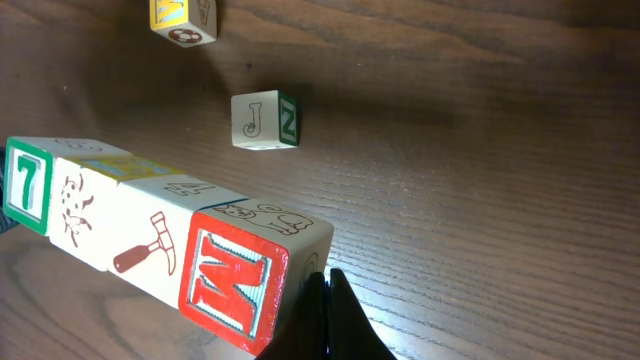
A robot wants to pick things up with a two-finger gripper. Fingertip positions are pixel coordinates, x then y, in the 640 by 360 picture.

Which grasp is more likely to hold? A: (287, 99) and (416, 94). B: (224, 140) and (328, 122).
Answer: B

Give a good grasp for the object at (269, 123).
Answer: [[246, 174], [306, 75]]

